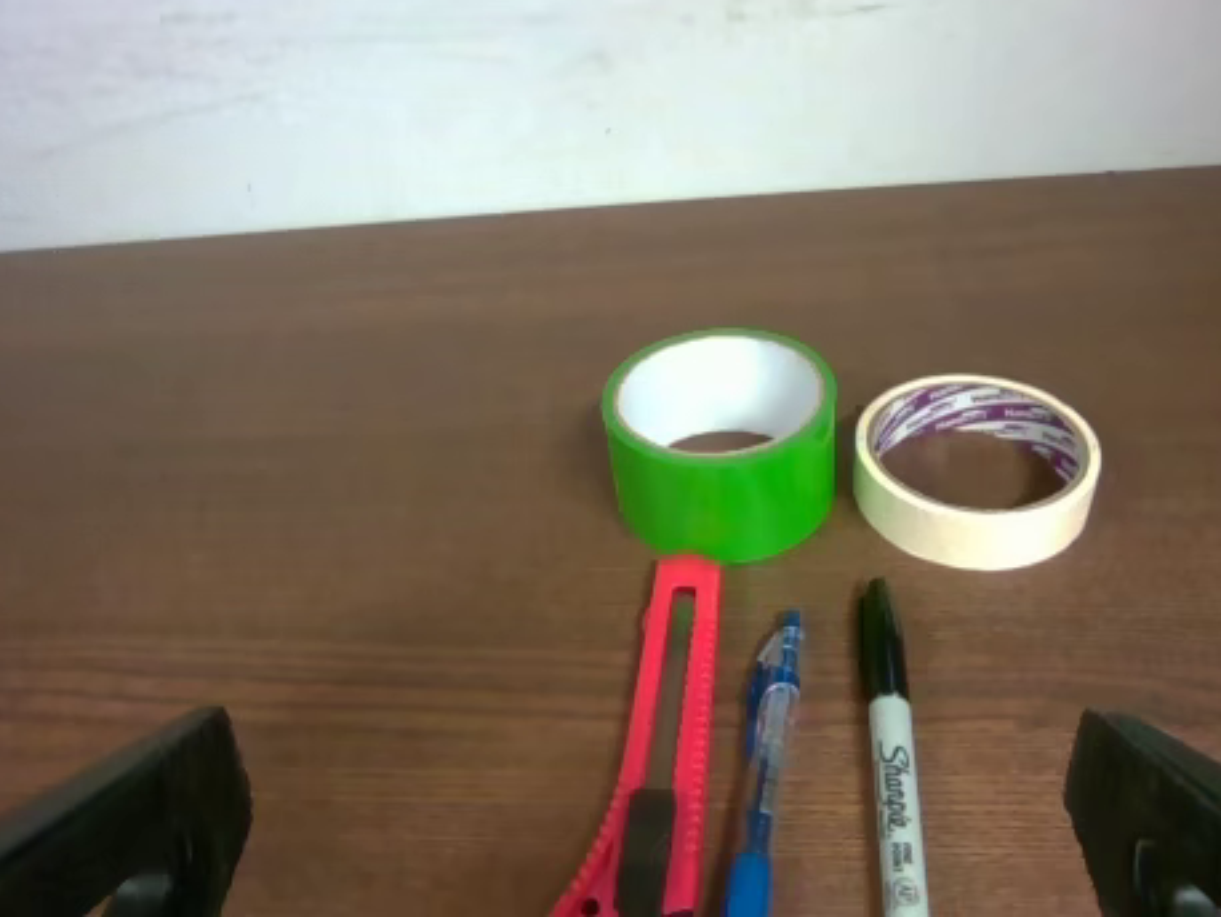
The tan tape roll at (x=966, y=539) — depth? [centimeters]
About 30.9 cm from the camera.

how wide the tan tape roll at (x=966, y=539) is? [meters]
I'd say 0.087 m.

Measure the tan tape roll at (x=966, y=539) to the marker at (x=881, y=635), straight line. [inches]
About 2.0 in, straight-line.

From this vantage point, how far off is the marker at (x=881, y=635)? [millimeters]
286 mm or so.

